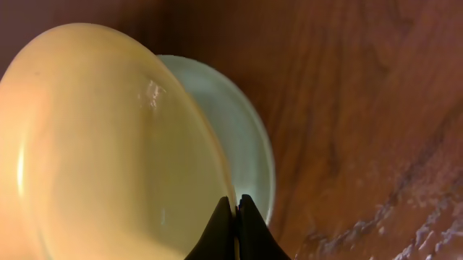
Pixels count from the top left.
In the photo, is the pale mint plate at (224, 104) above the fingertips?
Yes.
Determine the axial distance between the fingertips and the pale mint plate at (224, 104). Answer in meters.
Approx. 0.098 meters.
